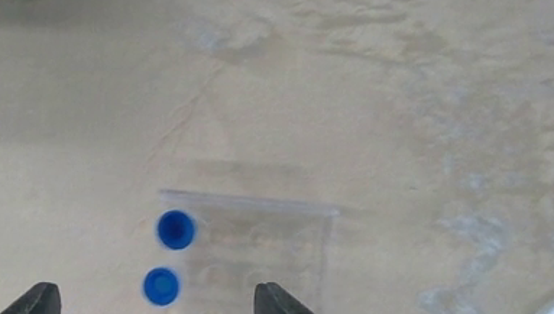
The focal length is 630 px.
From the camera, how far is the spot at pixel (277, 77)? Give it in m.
0.305

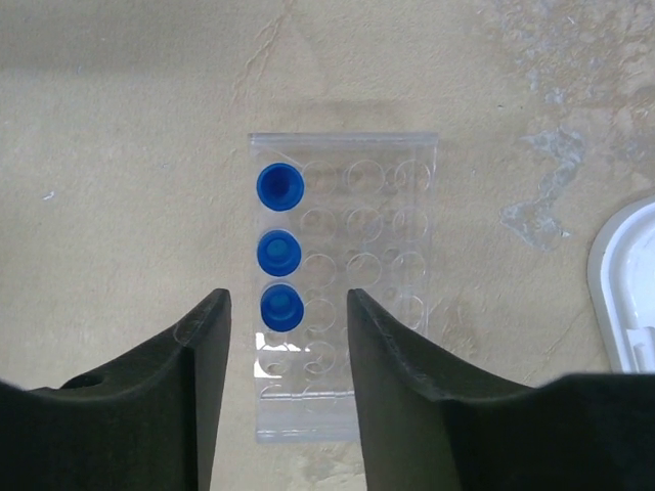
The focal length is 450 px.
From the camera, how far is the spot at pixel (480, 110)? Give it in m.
0.215

